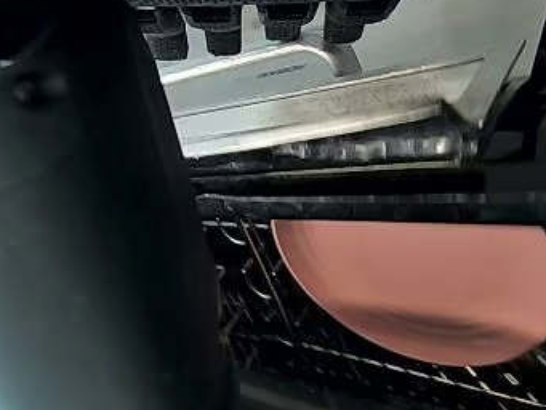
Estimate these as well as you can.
> Guess how far the surface at (372, 8) is from the lens. Tell me briefly.
Estimated at 112mm.
> From the camera, how far is the surface at (96, 337)? Tell me briefly.
Close to 62mm.
> Check whether the distance from the camera to the surface at (162, 162) exceeds 100mm.
no
